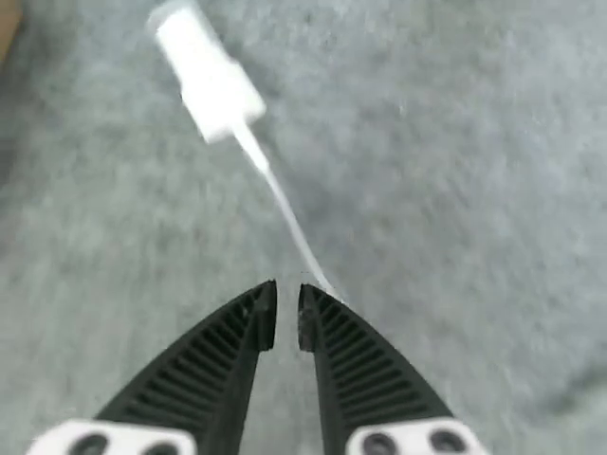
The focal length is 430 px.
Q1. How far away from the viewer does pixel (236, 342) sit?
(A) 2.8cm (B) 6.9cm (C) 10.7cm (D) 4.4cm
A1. (C)

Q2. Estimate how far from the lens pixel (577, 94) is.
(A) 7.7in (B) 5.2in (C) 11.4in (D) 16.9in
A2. (A)

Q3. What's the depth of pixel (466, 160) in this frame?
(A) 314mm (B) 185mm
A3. (B)

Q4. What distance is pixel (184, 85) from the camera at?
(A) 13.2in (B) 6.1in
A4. (B)

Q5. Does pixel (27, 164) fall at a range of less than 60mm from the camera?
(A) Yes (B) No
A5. (B)

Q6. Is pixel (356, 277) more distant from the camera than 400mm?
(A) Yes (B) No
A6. (B)

